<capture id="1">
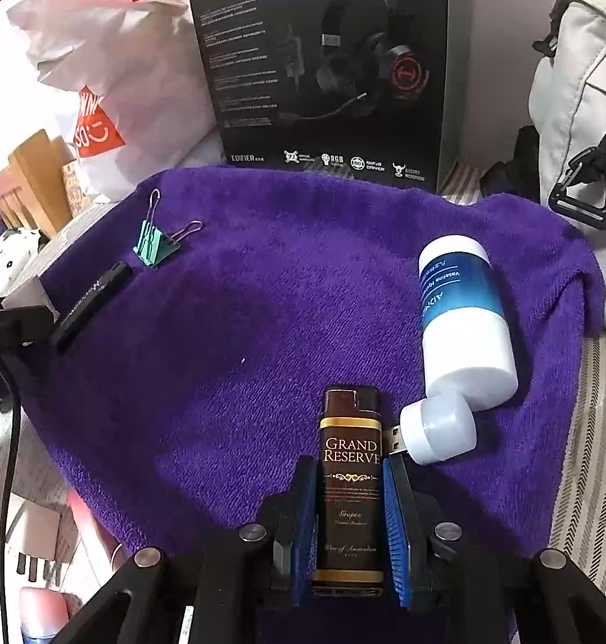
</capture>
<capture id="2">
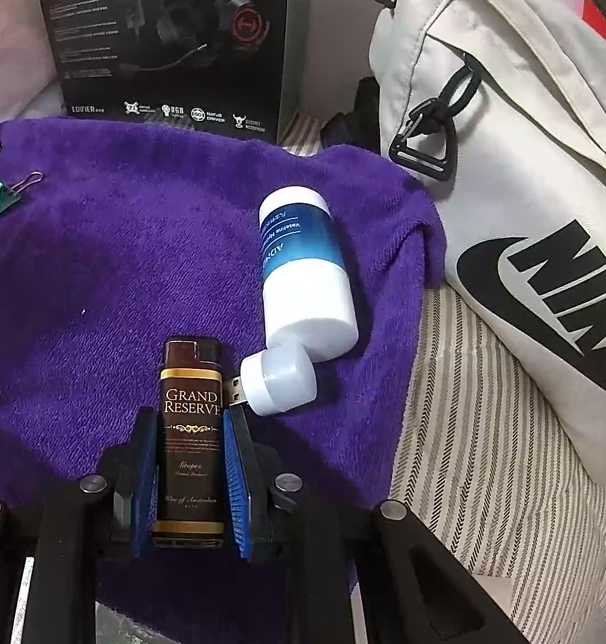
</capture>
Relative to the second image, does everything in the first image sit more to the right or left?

right

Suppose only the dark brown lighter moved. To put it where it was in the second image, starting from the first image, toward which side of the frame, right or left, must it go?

left

